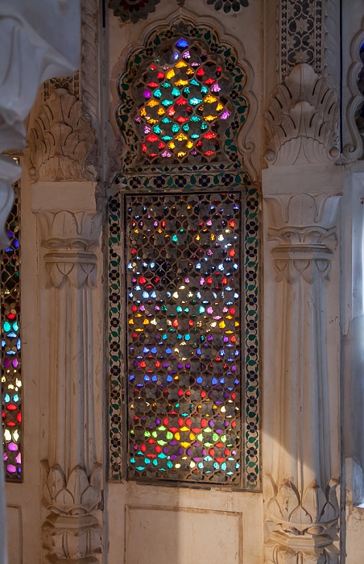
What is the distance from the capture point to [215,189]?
348cm

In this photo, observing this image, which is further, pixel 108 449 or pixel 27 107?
pixel 108 449

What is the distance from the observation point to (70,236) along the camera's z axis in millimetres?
3443

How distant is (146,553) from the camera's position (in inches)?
141

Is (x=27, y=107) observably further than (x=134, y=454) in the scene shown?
No

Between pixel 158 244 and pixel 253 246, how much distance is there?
539 mm

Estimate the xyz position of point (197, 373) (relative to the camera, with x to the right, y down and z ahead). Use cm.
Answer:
(9, 52, 352)

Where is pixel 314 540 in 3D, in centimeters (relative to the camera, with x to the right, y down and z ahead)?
(70, 136, 327)

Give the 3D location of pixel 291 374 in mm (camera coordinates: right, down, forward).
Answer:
(584, 490, 3301)

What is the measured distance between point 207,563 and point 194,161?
2.28 metres

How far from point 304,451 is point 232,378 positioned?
55 centimetres

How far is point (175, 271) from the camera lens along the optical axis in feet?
11.6

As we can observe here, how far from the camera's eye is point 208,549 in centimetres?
353

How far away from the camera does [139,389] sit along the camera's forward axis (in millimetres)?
3594

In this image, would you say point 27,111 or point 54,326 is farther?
point 54,326

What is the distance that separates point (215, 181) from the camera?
3479 mm

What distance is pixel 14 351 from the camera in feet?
12.1

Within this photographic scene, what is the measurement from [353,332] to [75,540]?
1.93 meters

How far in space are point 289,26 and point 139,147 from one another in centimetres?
103

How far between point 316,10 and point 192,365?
1997 mm

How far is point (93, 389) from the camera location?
11.7ft
